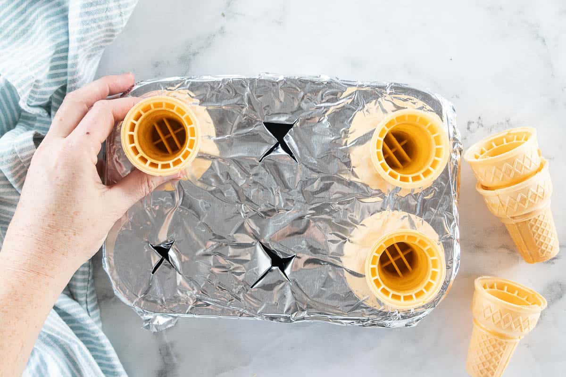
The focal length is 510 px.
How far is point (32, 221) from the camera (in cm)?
32.3
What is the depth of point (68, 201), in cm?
32.2
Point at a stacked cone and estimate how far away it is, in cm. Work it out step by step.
Location: (517, 189)
Edges: (495, 134), (543, 260)
Span in the image = √((543 - 495)² + (260 - 134)²) = 135 px
Real span ≈ 9.7 cm
Depth = focal length · real span / span in the image = 510 · 9.7 / 135 = 36.6 cm
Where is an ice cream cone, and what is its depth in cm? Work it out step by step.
Location: (527, 215)
Edges: (517, 183), (544, 260)
Span in the image = √((544 - 517)² + (260 - 183)²) = 82 px
Real span ≈ 6.0 cm
Depth = focal length · real span / span in the image = 510 · 6.0 / 82 = 37.3 cm
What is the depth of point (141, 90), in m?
0.364
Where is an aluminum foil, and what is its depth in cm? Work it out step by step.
Location: (270, 207)
Edges: (105, 266), (456, 139)
Span in the image = √((456 - 105)² + (266 - 139)²) = 373 px
Real span ≈ 26.3 cm
Depth = focal length · real span / span in the image = 510 · 26.3 / 373 = 36.0 cm
